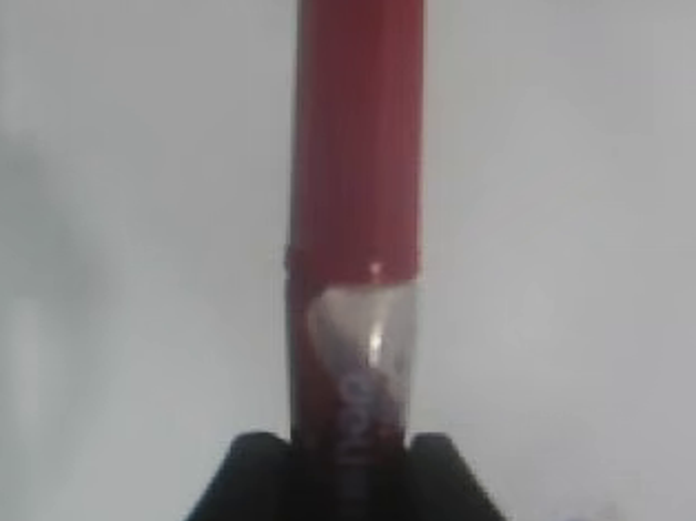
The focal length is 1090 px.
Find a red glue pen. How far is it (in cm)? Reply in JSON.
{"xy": [353, 249], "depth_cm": 10.5}
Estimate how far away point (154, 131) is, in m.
0.20
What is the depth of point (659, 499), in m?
0.24
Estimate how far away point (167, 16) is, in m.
0.20
